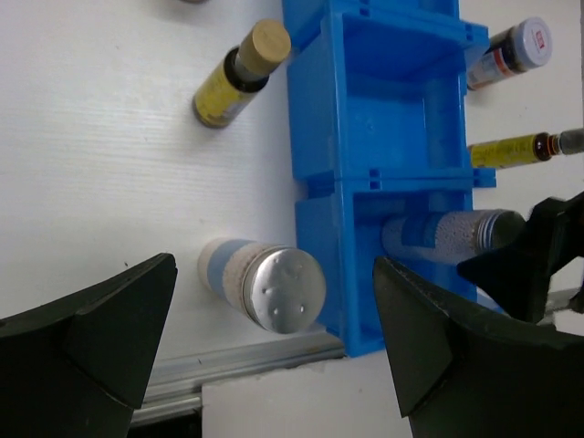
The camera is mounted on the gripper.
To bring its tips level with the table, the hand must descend 22.3 centimetres.
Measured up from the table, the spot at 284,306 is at 14.9 centimetres.
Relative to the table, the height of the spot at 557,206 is 22.8 centimetres.
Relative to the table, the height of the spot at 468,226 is 12.6 centimetres.
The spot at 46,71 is 0.0 centimetres above the table.
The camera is 36.1 centimetres above the table.
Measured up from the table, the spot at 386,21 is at 11.0 centimetres.
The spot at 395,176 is 11.0 centimetres above the table.
